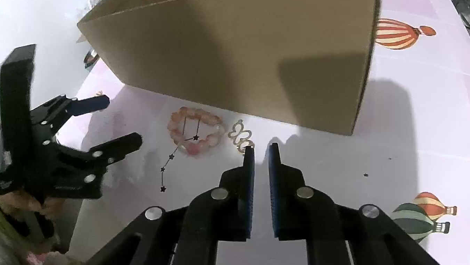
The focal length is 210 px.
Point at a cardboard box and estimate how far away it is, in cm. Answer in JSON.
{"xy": [274, 29], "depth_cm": 9.2}
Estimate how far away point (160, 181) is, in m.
0.159
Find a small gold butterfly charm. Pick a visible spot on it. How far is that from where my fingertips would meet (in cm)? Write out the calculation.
Where the fingertips would meet: at (260, 159), depth: about 12.9 cm
Small gold butterfly charm: at (241, 136), depth: about 16.9 cm
Ahead = object depth - fingertip depth = 16.9 - 12.9 = 4.0 cm
Right of the fingertips: about -1.5 cm
Down from the fingertips: about -0.8 cm
Distance = sqrt(ahead^2 + right^2 + down^2) = sqrt(4.0^2 + (-1.5)^2 + (-0.8)^2) = 4.3 cm
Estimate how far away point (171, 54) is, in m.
0.143
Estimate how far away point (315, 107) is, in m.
0.132
